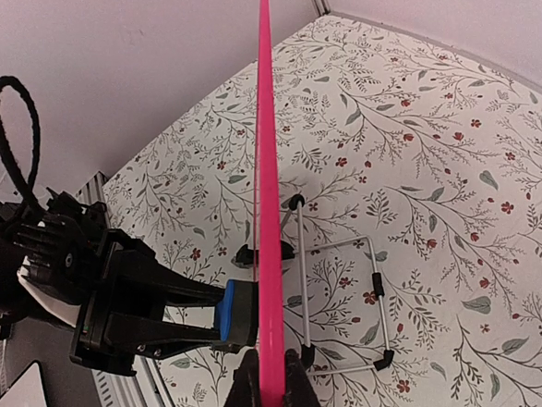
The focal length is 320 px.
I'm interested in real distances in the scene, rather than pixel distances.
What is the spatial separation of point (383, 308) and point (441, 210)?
13.7 centimetres

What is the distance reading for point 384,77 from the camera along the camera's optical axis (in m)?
0.498

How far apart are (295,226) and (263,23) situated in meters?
0.274

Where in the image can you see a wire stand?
(378, 285)

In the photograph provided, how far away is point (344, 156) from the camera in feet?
1.443

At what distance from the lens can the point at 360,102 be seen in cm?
48.6

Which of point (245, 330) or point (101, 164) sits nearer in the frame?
point (245, 330)

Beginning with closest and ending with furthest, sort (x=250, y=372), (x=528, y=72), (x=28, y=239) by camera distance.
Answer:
(x=250, y=372) < (x=28, y=239) < (x=528, y=72)

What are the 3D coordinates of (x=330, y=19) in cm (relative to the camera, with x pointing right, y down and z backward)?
(14.7, -45.3, -67.9)

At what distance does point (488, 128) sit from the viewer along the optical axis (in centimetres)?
36.6

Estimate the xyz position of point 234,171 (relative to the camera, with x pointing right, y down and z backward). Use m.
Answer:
(-0.059, -0.052, -0.510)

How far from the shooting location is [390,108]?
0.454 meters

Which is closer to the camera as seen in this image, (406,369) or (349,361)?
(406,369)

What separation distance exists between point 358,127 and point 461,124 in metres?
0.158

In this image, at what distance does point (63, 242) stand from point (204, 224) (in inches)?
13.83

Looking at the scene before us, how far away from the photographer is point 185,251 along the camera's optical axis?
0.460 metres

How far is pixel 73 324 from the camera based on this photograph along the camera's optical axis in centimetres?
16.8

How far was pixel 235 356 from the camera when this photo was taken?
0.342 m
